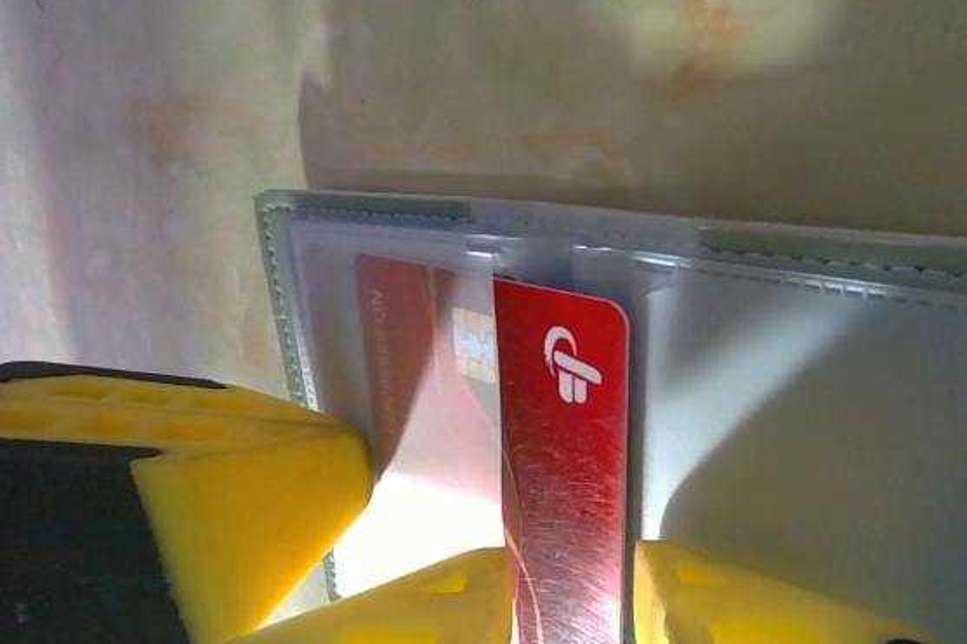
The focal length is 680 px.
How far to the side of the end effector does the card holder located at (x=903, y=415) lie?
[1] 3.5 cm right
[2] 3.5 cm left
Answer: 1
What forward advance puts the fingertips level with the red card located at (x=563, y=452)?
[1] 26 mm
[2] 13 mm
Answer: 2
